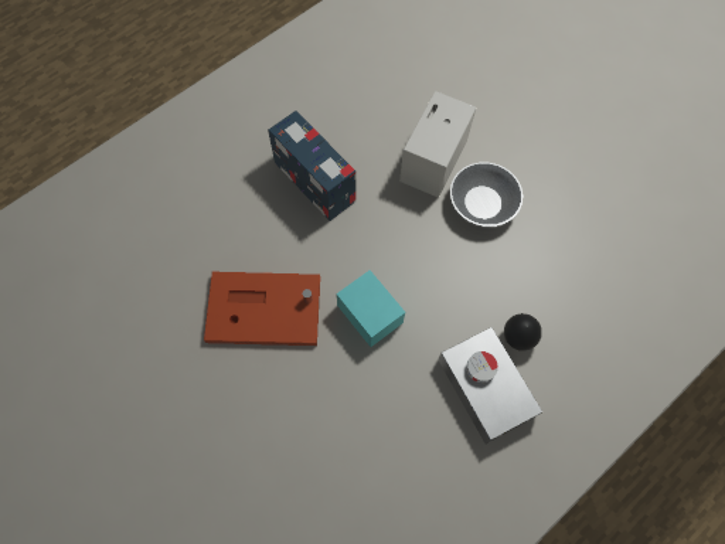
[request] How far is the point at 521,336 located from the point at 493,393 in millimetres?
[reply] 66 millimeters.
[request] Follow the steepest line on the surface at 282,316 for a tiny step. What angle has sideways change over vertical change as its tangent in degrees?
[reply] 90°.
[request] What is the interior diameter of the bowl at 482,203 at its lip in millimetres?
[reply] 80 millimeters.
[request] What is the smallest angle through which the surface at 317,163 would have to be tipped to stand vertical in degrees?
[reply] 90°.
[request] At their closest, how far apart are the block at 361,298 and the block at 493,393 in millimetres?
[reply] 54 millimeters.
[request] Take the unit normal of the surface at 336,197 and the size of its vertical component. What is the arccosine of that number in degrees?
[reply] 90°.
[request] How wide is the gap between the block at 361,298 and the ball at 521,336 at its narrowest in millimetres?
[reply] 106 millimeters.
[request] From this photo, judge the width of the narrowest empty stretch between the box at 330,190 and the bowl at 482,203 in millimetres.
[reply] 108 millimeters.
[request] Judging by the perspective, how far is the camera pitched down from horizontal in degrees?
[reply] 68°.
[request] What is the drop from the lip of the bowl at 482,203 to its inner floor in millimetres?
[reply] 21 millimeters.
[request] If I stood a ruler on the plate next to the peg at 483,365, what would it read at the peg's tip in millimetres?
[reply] 10 millimeters.
